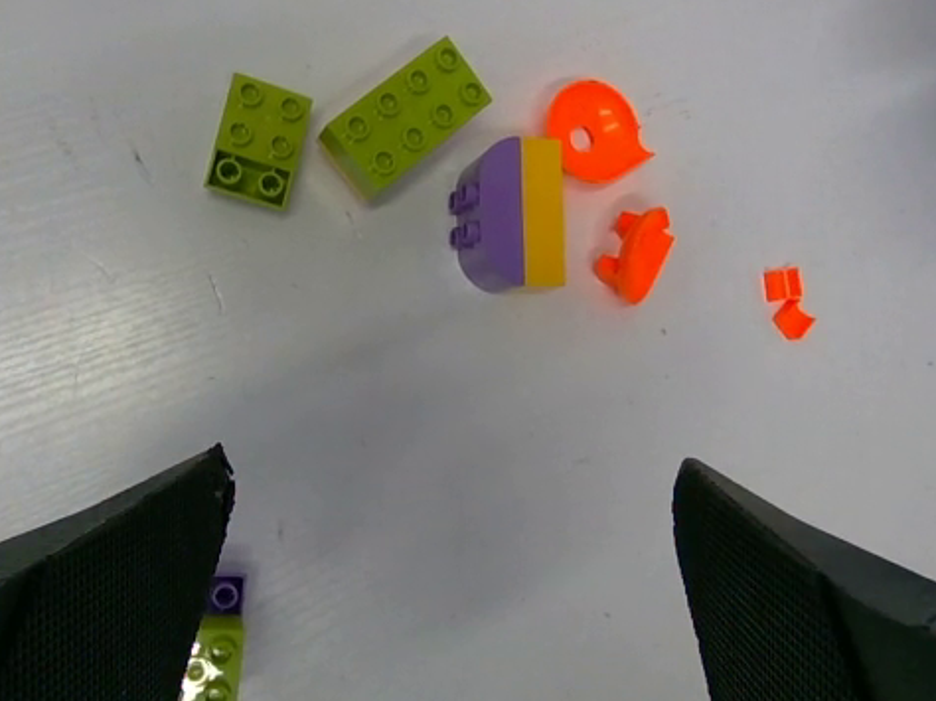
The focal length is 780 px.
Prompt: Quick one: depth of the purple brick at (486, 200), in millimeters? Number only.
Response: 323

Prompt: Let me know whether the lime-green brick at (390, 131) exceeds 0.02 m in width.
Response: Yes.

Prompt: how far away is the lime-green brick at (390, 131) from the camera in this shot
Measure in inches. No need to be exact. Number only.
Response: 12

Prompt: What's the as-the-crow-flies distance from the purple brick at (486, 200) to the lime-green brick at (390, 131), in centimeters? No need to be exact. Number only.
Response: 5

